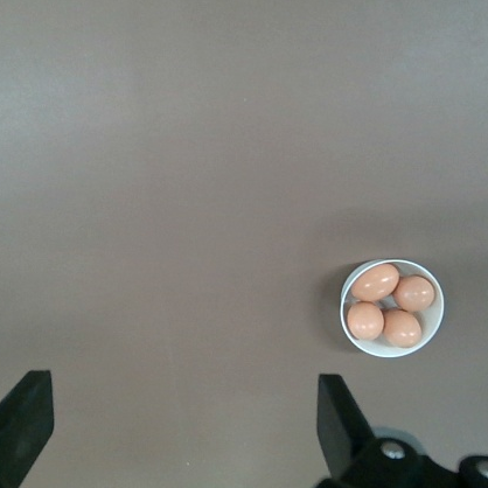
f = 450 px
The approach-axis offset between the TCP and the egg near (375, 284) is 13.8 in.
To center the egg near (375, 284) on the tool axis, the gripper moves 7.7 in right and 2.2 in down.
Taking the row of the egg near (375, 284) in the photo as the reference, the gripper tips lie below it.
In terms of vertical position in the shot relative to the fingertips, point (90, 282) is further up.
